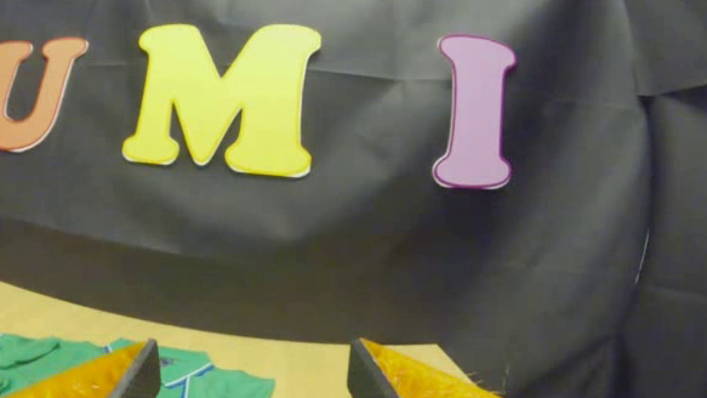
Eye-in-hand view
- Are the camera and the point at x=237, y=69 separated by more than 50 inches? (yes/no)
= no
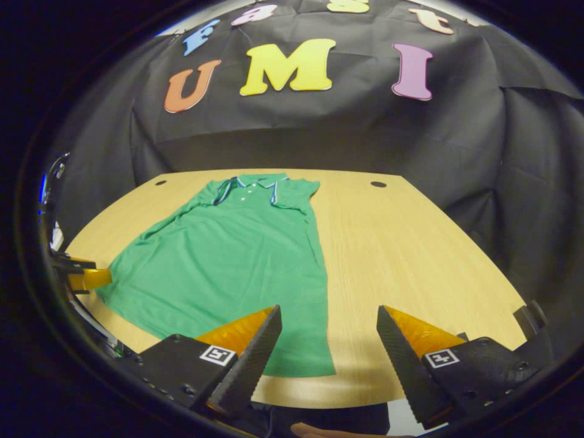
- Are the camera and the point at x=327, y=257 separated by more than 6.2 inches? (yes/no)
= yes
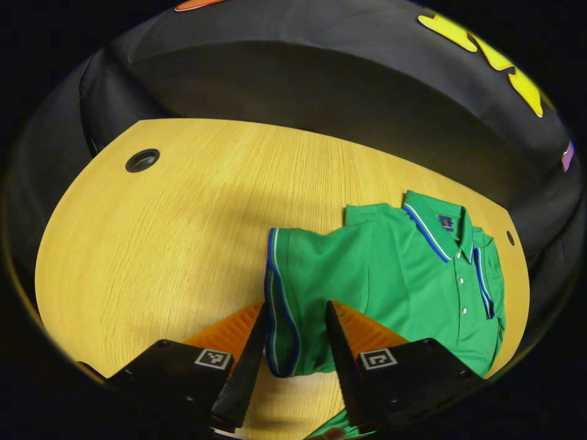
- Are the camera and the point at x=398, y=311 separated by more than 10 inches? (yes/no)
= no
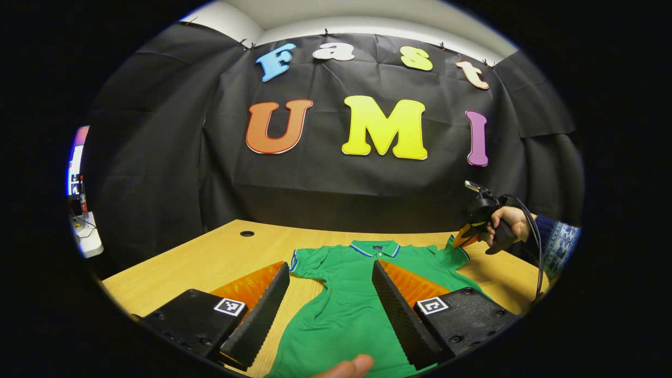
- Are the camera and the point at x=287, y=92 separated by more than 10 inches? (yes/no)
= yes
